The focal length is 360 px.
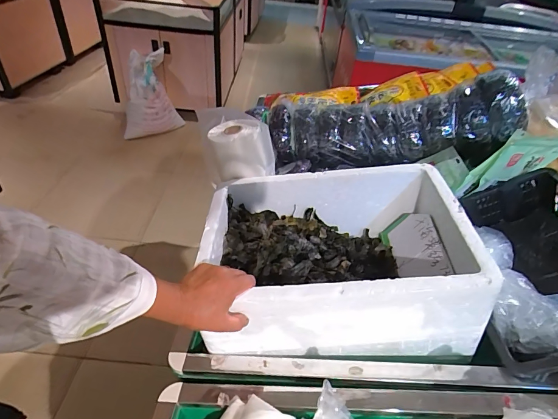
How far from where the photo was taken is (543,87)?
141.2 centimetres

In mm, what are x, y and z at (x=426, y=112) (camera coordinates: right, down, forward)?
(409, -268, 1006)

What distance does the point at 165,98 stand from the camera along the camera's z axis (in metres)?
2.346

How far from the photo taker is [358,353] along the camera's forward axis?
0.596 m

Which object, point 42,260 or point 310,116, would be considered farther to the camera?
point 310,116

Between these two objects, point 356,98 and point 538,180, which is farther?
point 356,98

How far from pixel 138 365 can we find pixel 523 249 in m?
1.240

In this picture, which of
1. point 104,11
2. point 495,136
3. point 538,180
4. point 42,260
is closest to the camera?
point 42,260

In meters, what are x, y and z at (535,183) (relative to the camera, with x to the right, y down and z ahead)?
(0.581, -0.059, 0.820)

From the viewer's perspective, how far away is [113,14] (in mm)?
2268

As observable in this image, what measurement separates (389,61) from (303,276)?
2.387 metres

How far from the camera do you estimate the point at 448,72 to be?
4.816 feet

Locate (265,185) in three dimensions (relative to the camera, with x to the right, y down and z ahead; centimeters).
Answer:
(-2.9, -5.1, 76.1)

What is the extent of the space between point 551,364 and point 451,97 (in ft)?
2.356

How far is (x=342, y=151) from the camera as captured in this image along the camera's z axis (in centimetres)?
104.4

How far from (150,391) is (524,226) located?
1239 millimetres

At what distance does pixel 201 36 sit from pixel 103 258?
217.3 cm

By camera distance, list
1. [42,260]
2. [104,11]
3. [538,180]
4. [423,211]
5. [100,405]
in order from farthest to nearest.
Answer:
[104,11], [100,405], [538,180], [423,211], [42,260]

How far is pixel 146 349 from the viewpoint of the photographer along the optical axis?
1.321 meters

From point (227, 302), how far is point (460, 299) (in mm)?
330

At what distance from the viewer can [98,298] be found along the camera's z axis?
38.9cm

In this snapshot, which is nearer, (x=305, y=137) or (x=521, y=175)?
(x=521, y=175)

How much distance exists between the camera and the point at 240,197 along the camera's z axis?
0.778 m
